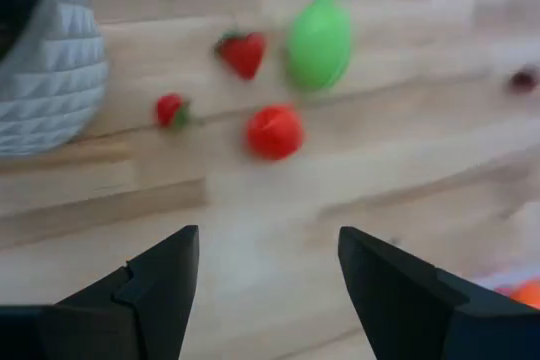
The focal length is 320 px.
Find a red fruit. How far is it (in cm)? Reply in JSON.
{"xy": [275, 132], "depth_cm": 23.7}
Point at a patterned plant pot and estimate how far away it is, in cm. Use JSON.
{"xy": [9, 91], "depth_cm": 13.3}
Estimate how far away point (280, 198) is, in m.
0.28
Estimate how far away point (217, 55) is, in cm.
26.8
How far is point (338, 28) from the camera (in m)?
0.25
